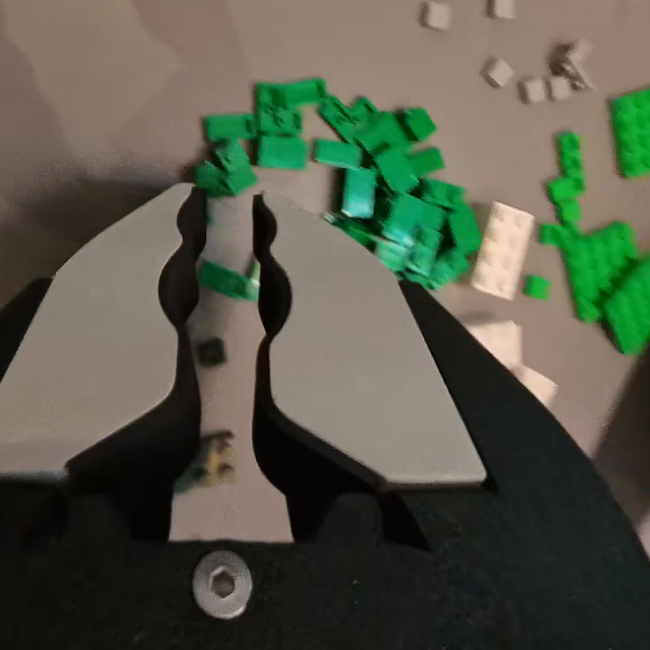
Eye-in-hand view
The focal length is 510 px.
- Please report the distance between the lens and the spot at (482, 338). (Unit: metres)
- 0.204 m
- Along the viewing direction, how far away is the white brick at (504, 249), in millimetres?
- 199 mm
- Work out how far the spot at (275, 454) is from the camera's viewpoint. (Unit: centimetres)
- 7.7 cm
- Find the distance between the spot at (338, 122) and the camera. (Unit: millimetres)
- 167 mm
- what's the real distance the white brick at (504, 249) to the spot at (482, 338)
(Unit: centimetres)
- 3.3 cm
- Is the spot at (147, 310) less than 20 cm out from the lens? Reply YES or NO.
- YES
